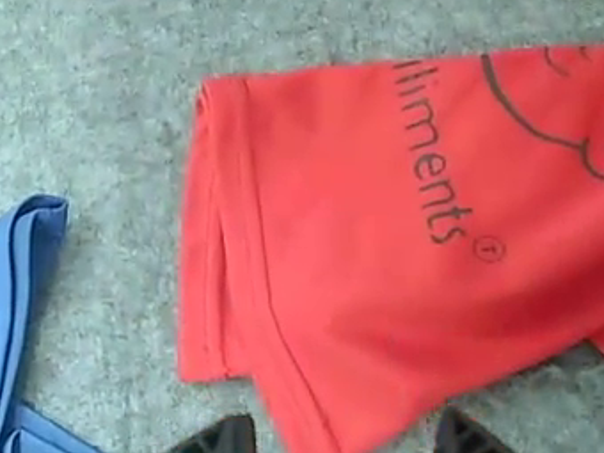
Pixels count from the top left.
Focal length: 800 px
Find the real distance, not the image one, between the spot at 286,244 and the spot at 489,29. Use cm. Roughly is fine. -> 12 cm.
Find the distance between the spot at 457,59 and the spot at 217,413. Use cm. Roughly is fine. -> 17 cm.
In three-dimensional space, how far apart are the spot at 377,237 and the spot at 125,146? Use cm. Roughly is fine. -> 12 cm.
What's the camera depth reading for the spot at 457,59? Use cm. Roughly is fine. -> 33 cm.
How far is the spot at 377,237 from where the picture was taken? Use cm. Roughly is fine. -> 30 cm.
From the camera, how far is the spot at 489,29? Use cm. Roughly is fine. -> 34 cm.
